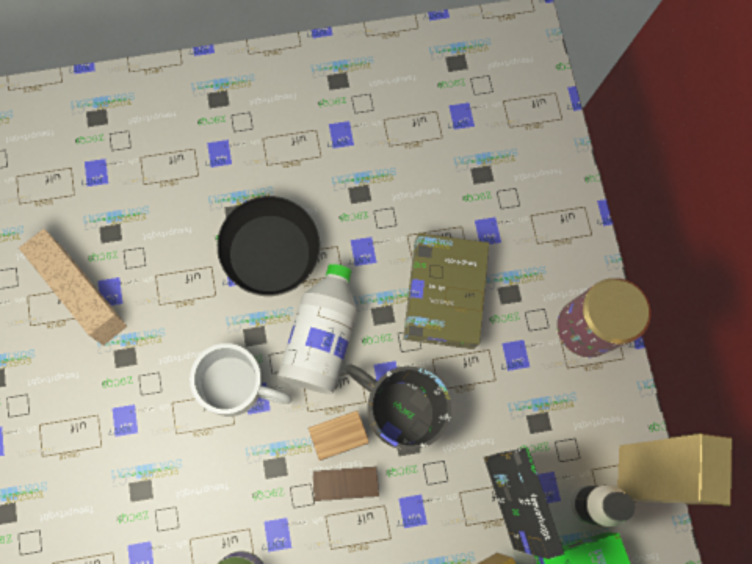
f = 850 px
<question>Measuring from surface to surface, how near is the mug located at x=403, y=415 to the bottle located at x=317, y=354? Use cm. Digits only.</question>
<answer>0.6</answer>
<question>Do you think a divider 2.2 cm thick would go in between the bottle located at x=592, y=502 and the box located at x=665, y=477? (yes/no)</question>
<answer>no</answer>
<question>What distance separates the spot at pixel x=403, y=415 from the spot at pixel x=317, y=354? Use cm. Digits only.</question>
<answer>13.6</answer>
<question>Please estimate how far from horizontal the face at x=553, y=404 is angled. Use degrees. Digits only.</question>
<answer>0</answer>
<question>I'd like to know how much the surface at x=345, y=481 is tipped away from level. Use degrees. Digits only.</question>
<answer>0</answer>
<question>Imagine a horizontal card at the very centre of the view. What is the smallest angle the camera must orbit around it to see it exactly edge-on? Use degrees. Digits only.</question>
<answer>76</answer>
